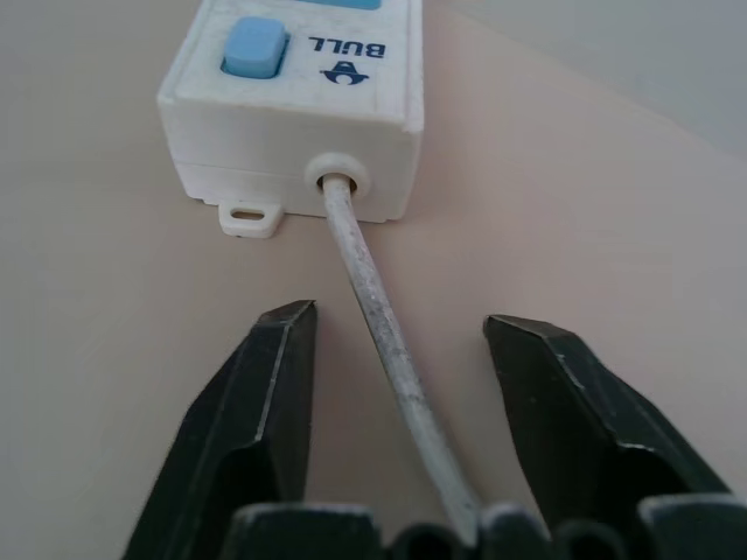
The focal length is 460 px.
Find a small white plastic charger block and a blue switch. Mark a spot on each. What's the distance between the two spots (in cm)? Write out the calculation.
Small white plastic charger block: pixel (255, 142), depth ≈ 11.0 cm
Blue switch: pixel (255, 46), depth ≈ 10.8 cm
Offset across the image ≈ 2.3 cm
Depth offset = 11.0 - 10.8 = 0.2 cm
Total distance = √(offset across the image² + depth offset²) = √(2.3² + 0.2²) = 2.3 cm
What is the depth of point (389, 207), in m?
0.12
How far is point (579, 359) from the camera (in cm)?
7.1
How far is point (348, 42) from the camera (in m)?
0.12
